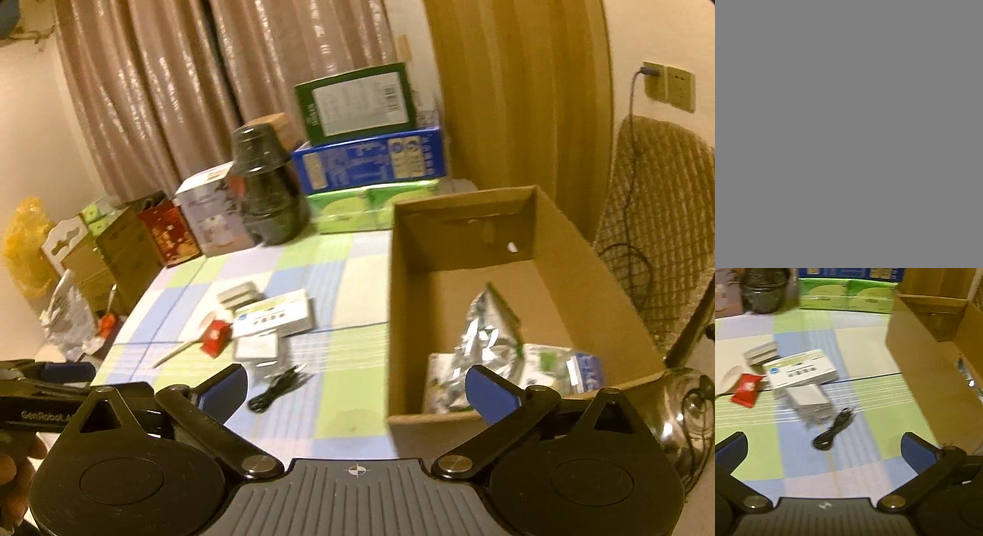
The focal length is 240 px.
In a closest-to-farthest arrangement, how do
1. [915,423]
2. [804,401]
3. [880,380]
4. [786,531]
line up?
1. [786,531]
2. [804,401]
3. [915,423]
4. [880,380]

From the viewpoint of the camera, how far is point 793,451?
0.34 metres

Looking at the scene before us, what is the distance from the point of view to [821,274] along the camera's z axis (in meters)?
0.53

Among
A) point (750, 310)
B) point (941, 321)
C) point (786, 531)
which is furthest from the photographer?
point (750, 310)

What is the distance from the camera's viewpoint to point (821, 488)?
12.06 inches

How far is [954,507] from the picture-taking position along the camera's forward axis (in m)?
0.06

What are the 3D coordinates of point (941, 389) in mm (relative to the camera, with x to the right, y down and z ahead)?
(144, -16, 347)

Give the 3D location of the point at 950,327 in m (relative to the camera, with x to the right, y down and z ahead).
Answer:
(0.262, -0.181, 0.540)

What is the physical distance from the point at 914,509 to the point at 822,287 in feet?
1.93

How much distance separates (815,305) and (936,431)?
1.447ft

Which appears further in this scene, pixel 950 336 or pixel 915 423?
pixel 950 336

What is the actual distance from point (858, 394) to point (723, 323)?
393 mm

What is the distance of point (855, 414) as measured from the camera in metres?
0.40

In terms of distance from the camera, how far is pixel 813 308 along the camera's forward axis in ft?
1.94

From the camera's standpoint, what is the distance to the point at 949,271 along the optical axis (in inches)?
32.78

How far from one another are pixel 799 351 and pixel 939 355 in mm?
287

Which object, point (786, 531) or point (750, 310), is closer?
point (786, 531)

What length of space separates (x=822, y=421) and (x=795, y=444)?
6.1 cm

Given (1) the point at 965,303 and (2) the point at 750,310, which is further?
(2) the point at 750,310

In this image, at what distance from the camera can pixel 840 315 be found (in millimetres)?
598

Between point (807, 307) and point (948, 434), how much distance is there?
47.3 cm

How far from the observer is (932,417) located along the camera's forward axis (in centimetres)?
38.7

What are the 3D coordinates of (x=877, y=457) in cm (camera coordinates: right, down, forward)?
(4.4, 8.5, 34.9)
